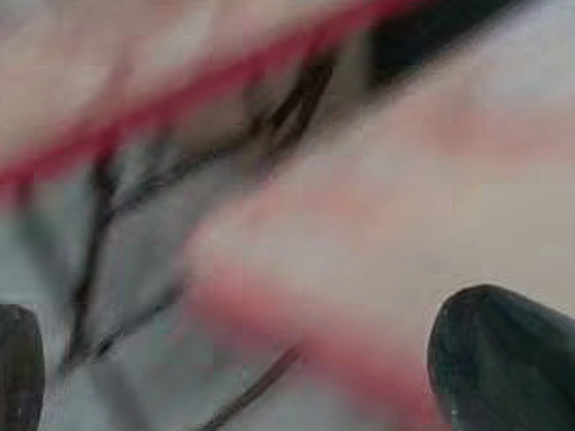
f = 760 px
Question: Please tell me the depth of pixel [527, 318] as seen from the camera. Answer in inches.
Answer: About 3.5 inches.

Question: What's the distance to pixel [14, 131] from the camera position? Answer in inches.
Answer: That's 12.7 inches.

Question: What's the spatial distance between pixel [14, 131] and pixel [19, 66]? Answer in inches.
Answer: 3.7 inches or so.

